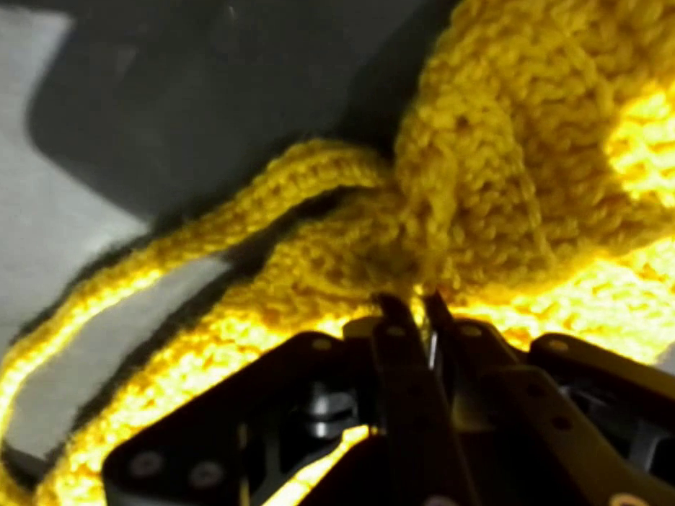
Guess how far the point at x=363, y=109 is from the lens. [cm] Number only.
13.9
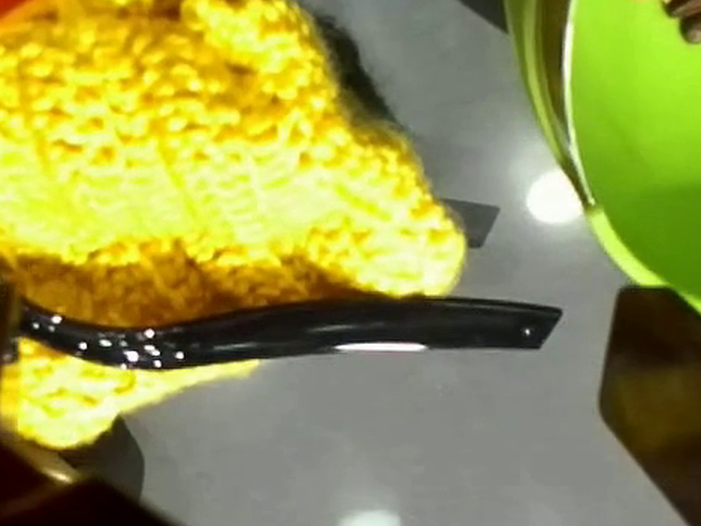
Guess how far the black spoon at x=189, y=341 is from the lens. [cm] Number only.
28.5
